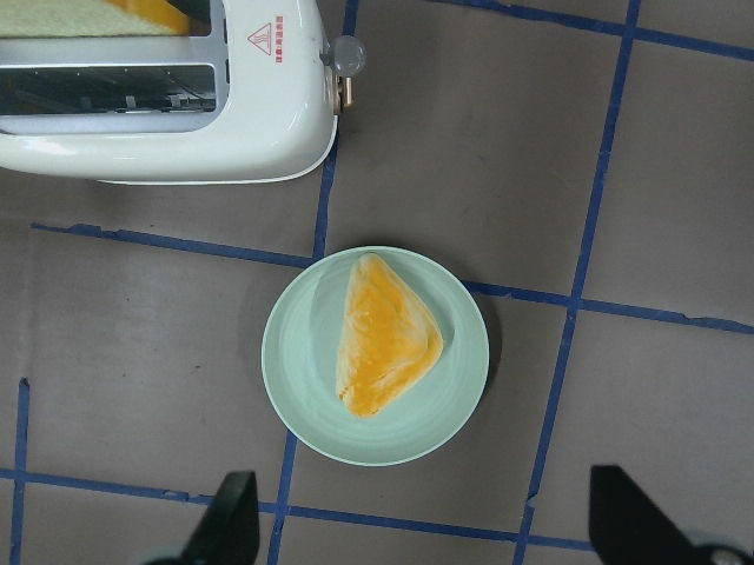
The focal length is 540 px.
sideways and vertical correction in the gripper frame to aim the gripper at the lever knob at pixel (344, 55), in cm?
left 3.4 / up 18.0
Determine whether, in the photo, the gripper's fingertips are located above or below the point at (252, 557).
above
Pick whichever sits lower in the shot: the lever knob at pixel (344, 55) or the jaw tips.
the jaw tips
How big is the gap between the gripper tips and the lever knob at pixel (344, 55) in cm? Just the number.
26.2
